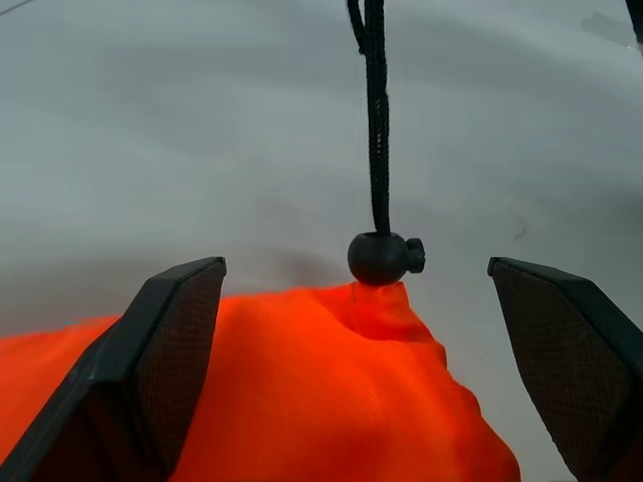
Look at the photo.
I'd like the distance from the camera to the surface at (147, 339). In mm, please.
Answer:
62 millimetres
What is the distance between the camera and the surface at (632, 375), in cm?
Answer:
5.7 centimetres
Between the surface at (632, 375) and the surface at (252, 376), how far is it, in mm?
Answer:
78 millimetres
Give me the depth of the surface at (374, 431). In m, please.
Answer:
0.094 metres
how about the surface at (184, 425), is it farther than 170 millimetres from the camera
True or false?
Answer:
false
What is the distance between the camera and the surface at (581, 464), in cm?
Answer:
6.7 centimetres
